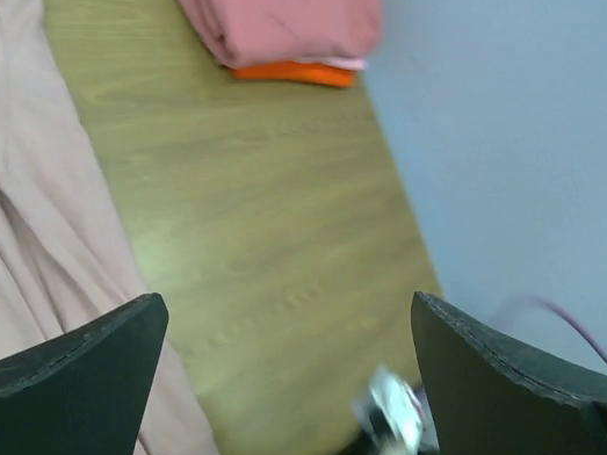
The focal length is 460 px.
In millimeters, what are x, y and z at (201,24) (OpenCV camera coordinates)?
(-119, -235, 539)

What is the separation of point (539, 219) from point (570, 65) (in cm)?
20.8

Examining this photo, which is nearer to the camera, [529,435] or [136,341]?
[529,435]

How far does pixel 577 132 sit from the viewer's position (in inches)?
23.50

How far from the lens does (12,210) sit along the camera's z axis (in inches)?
14.86

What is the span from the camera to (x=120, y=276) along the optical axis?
417mm

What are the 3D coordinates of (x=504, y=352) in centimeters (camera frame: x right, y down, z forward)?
(4.1, 2.5, 9.1)

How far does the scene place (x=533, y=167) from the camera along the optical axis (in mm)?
645

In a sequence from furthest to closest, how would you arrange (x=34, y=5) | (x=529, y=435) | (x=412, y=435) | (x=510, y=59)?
(x=510, y=59)
(x=34, y=5)
(x=412, y=435)
(x=529, y=435)

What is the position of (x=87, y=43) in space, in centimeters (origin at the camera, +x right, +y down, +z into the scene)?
(-21.2, -18.0, 45.3)

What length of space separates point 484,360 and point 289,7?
52.6 centimetres

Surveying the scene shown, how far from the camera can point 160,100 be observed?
488 mm

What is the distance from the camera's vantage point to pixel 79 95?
43.5 cm

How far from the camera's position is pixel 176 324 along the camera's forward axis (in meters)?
0.440

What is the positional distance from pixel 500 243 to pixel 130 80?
0.564m

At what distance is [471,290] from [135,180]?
56.6cm

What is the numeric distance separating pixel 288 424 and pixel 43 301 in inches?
10.93

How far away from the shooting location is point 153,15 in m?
0.508

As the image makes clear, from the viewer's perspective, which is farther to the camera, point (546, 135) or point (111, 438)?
point (546, 135)

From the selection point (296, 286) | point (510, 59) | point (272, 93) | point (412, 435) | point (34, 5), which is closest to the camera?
point (412, 435)

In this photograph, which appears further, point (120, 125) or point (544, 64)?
point (544, 64)

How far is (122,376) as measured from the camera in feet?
0.374

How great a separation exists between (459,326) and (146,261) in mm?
379
